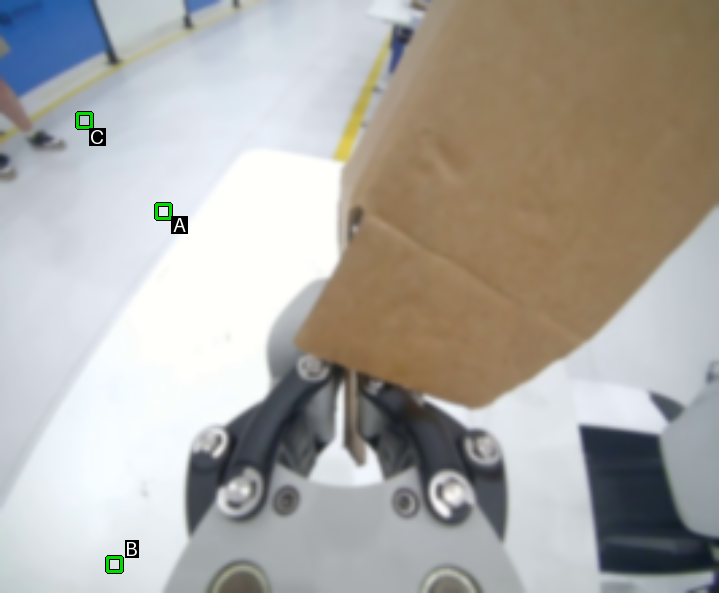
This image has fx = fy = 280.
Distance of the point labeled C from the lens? 1.79m
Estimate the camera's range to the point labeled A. 1.39m
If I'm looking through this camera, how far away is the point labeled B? 0.21m
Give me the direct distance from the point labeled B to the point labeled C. 2.81m
